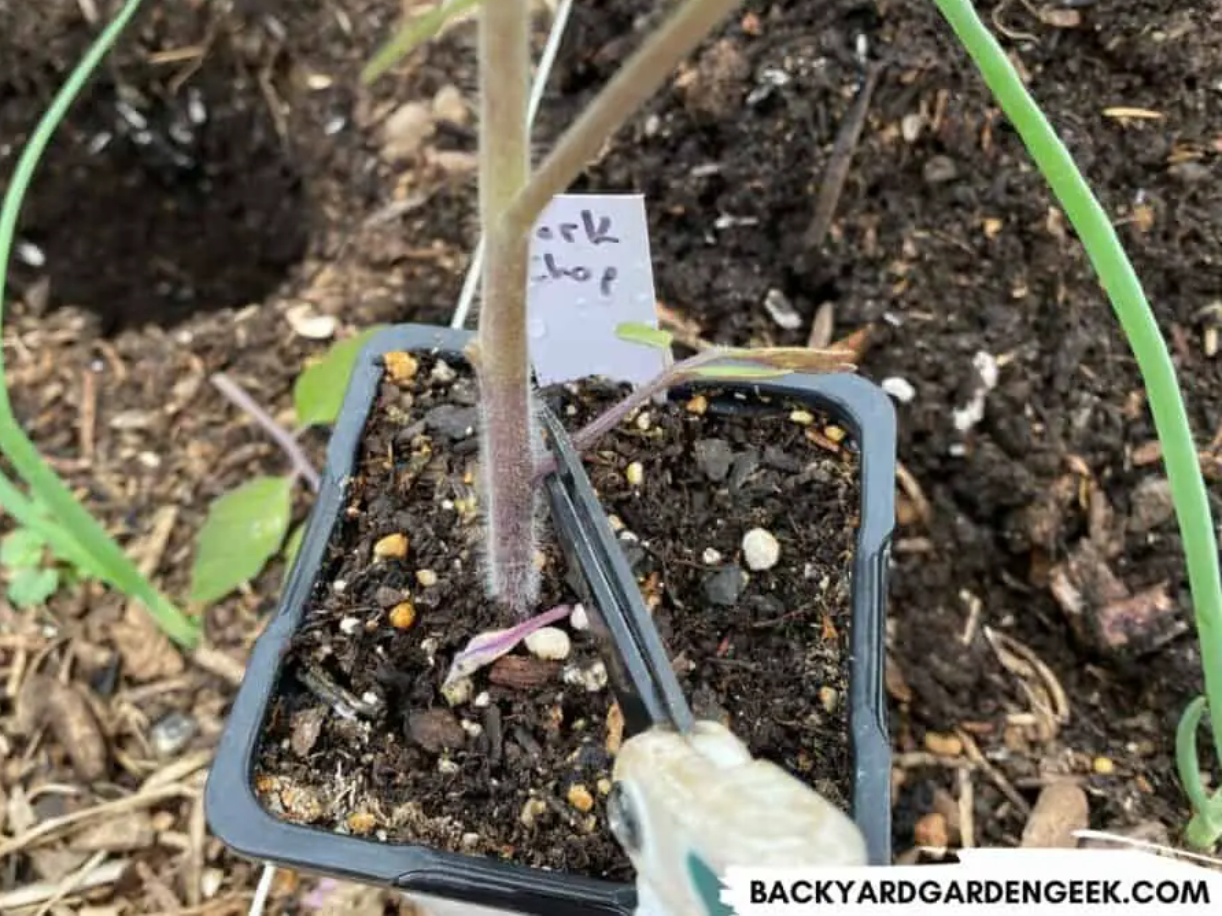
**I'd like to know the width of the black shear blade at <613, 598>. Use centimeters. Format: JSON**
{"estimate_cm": 0.7}

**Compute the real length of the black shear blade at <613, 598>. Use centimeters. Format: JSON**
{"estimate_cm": 4.3}

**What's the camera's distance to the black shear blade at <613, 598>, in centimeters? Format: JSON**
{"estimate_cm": 21.6}

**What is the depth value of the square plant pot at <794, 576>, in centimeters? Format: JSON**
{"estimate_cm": 24.7}

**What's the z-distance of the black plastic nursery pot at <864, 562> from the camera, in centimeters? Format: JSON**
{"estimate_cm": 24.3}

